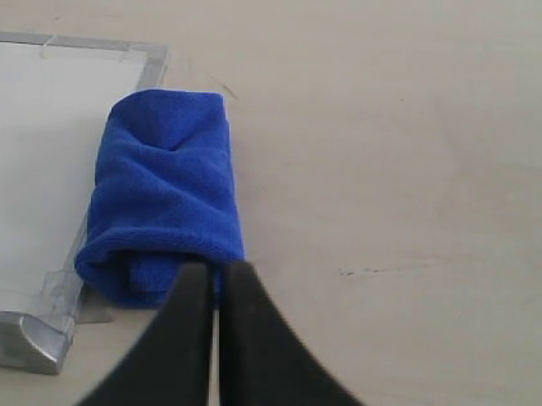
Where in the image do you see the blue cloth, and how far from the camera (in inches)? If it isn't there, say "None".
(164,203), 12in
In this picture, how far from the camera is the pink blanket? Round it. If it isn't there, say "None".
None
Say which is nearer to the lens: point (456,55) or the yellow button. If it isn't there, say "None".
None
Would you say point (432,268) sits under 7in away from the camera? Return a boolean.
false
